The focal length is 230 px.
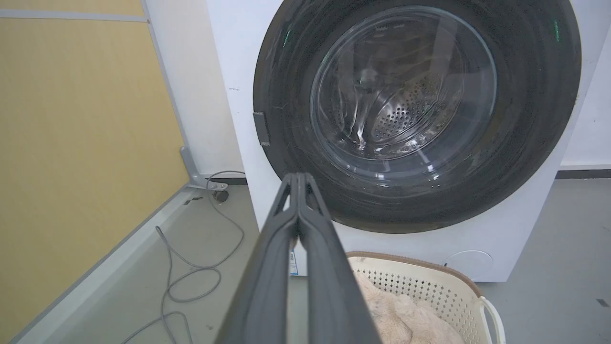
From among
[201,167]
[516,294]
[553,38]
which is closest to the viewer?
[553,38]

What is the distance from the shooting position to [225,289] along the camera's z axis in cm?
67.0

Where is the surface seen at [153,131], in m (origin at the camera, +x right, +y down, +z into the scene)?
(-0.591, -0.135, 0.909)

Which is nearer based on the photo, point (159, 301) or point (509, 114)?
point (509, 114)

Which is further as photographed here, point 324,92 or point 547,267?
point 547,267

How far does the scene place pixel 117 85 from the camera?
748 millimetres

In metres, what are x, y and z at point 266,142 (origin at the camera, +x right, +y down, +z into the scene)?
(-0.068, -0.041, 0.422)

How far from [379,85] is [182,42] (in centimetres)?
84.3

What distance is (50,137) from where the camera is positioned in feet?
1.881

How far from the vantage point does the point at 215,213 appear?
3.300 feet

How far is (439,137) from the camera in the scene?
0.463 m

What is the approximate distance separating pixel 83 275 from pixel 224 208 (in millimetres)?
501

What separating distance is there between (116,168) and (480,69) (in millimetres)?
1008

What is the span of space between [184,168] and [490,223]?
1.140 meters

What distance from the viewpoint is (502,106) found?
14.34 inches

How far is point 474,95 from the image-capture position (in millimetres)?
397

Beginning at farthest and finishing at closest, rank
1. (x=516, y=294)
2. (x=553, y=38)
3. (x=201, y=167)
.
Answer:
(x=201, y=167), (x=516, y=294), (x=553, y=38)

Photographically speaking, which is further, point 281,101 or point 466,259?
point 466,259

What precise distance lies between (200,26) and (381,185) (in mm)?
880

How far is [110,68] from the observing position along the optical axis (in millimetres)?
717

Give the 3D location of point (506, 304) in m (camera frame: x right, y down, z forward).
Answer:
(0.489, 0.336, 0.534)

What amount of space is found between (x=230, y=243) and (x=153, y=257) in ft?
0.904

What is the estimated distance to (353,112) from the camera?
1.519 feet
